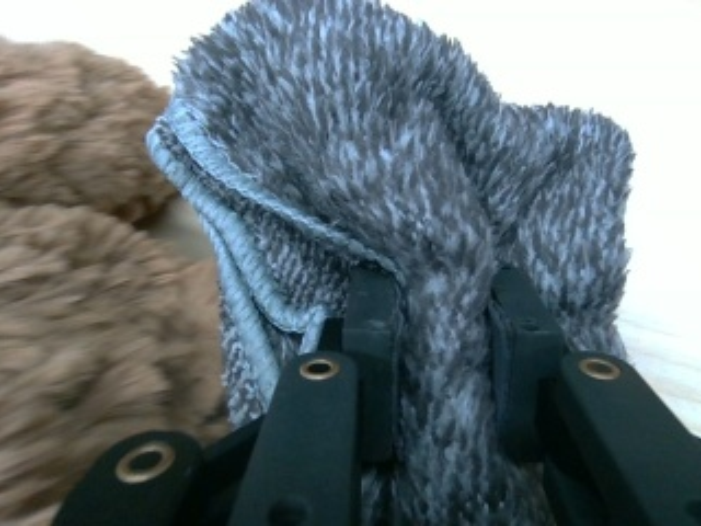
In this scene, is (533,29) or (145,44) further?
(145,44)

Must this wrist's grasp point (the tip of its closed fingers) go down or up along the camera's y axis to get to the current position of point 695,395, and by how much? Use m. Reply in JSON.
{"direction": "down", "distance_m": 0.033}

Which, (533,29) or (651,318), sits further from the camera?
(533,29)

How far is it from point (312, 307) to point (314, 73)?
45 millimetres

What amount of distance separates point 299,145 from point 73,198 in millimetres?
95

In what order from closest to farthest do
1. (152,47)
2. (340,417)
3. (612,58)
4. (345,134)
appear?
(340,417), (345,134), (612,58), (152,47)

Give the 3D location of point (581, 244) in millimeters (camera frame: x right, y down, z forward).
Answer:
(48, -4, 95)

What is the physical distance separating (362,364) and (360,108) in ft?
0.152

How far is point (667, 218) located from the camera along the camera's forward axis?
0.155 meters

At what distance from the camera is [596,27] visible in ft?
0.593

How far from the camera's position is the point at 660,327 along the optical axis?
0.146 meters

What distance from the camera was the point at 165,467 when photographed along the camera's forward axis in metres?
0.059

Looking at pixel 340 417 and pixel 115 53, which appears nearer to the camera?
pixel 340 417

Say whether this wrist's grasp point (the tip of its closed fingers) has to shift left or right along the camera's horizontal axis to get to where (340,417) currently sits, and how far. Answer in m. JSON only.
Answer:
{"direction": "left", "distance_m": 0.020}

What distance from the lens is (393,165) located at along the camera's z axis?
0.087 metres

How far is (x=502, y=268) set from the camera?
0.308 feet

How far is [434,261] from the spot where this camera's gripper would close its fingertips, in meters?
0.027

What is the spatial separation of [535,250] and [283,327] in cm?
5.4

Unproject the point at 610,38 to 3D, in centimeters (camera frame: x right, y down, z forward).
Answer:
(10.3, -8.9, 17.9)

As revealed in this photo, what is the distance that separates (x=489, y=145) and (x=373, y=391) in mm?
55

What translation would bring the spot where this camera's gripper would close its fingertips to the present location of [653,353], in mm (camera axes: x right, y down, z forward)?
(79, 21, 33)

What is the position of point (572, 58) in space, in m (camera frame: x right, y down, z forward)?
(0.087, -0.080, 0.179)

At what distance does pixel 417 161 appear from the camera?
0.285ft

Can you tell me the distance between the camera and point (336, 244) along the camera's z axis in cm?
9.2

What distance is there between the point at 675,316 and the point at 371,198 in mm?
123

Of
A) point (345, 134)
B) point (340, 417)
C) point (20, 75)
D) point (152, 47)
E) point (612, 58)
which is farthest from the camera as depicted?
point (152, 47)

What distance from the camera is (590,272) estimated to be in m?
0.094
